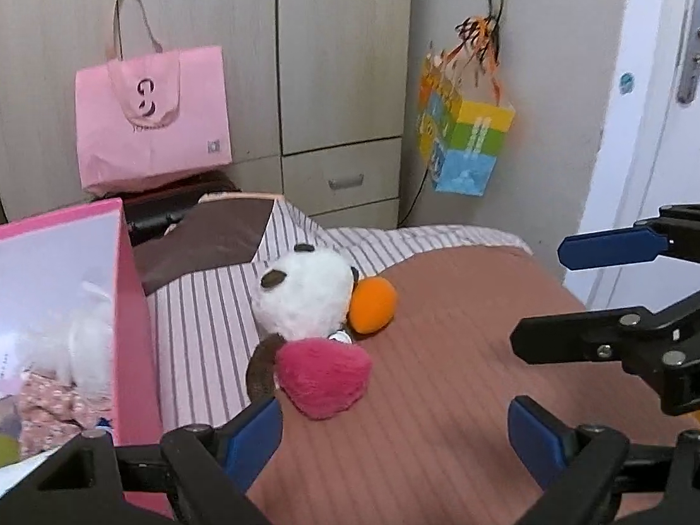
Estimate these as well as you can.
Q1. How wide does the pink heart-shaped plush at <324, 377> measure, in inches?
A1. about 2.5 in

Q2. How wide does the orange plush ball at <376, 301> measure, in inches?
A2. about 1.5 in

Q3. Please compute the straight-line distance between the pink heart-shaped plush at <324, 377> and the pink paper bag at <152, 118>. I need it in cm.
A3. about 74.5 cm

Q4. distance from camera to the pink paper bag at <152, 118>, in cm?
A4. about 78.0 cm

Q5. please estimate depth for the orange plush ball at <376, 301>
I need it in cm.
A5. about 36.9 cm

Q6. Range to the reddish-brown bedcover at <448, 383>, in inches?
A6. about 13.6 in

